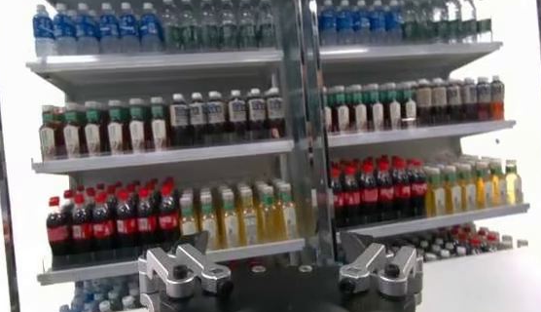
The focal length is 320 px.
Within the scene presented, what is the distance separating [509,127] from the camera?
4.596 ft

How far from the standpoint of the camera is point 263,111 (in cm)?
121.0

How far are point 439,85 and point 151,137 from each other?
3.856 ft

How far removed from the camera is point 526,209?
4.486 ft

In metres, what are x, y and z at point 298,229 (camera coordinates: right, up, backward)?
(0.100, -0.270, -1.184)

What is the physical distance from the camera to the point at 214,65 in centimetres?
118.8

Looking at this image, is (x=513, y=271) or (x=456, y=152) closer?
(x=513, y=271)

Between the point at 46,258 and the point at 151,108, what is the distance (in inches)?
24.32

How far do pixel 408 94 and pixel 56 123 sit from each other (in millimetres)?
1325

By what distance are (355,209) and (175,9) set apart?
1.004 meters

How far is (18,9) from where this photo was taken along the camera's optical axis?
1435 millimetres

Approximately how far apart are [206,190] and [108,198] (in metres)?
0.348

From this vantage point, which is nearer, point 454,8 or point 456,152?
point 454,8

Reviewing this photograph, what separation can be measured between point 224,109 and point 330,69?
1.936 ft

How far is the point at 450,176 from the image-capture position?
4.332ft

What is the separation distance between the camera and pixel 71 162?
40.40 inches

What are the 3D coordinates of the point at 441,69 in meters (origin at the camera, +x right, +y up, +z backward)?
(0.871, 0.439, -1.676)

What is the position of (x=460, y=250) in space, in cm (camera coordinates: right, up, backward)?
(77.3, -38.2, -133.0)

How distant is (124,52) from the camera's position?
1134 millimetres

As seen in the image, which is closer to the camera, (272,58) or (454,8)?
(272,58)

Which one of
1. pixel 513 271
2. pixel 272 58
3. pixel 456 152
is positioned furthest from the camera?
pixel 456 152

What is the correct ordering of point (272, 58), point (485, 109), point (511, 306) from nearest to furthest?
point (511, 306), point (272, 58), point (485, 109)

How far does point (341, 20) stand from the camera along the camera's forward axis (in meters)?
1.320
